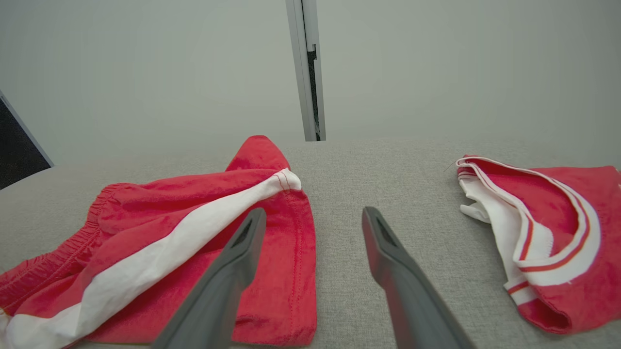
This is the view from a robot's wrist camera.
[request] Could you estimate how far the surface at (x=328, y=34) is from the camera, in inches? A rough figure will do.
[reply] I'd estimate 20 inches.
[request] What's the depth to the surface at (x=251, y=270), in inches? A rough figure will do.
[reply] It's 3 inches away.
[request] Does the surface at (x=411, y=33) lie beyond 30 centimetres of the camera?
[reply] Yep.
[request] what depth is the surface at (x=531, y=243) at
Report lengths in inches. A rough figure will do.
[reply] Looks like 6 inches.
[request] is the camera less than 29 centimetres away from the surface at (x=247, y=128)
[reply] Nope.
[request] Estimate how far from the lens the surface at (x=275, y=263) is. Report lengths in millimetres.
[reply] The depth is 176 millimetres.
